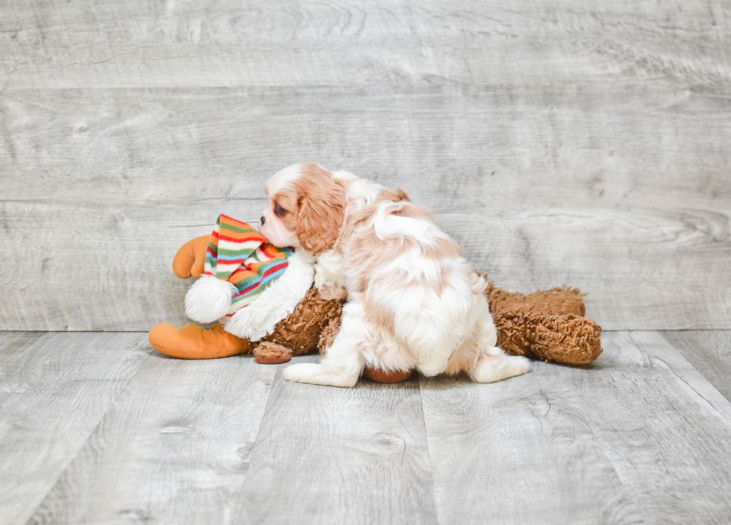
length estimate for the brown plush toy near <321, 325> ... 45.5 centimetres
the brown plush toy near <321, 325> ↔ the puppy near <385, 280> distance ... 11.6 centimetres
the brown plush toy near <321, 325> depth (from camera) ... 85.1 centimetres
